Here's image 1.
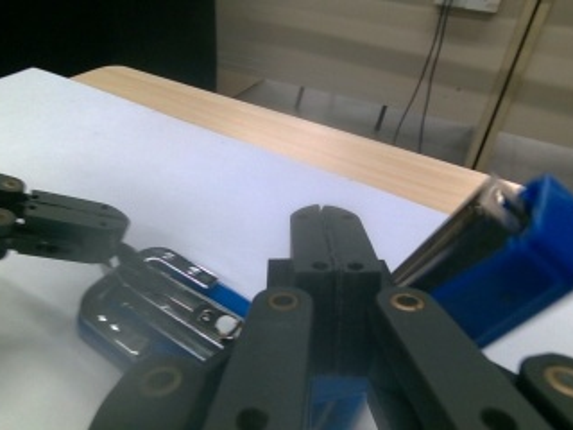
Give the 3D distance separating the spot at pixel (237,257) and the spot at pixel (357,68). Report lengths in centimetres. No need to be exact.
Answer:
Looks like 126 cm.
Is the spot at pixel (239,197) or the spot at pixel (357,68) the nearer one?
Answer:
The spot at pixel (239,197), it seems.
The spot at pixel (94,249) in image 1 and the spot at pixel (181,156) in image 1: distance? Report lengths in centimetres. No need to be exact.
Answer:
My estimate is 15 cm.
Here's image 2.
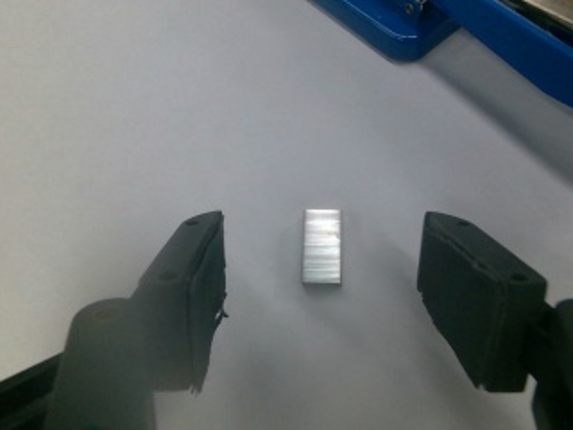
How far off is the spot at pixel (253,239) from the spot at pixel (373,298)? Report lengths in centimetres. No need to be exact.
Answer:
Around 4 cm.
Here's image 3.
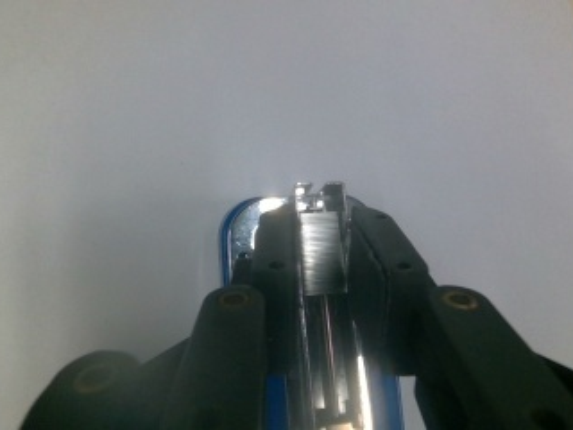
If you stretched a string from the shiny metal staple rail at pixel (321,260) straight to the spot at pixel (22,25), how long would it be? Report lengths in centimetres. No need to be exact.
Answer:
Somewhere around 16 cm.
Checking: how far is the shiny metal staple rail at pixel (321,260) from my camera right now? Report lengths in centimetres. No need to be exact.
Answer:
About 9 cm from the camera.
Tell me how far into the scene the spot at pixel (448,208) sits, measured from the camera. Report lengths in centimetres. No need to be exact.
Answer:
16 cm or so.
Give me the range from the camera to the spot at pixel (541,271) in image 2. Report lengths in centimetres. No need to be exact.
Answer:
Maybe 12 cm.
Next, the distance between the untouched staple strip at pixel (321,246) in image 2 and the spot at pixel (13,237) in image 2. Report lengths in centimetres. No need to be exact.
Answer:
~12 cm
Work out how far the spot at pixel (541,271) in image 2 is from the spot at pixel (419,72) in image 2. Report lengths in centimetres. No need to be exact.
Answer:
Best guess: 8 cm.
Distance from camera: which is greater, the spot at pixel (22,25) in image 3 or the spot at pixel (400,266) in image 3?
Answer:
The spot at pixel (22,25) in image 3 is the farther one.
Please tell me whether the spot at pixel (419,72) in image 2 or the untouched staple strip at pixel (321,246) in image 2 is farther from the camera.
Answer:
The spot at pixel (419,72) in image 2, by depth.
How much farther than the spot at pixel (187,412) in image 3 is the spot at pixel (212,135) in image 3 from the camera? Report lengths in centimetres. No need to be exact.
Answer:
11 cm, approximately.
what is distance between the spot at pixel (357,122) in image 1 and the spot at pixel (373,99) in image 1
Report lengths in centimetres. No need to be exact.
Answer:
Roughly 35 cm.
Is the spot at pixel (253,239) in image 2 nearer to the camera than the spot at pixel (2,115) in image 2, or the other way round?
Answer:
I'd say the spot at pixel (253,239) in image 2.
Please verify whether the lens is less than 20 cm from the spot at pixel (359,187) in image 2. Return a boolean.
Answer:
True
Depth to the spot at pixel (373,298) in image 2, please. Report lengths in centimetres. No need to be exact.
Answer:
It's 12 cm away.
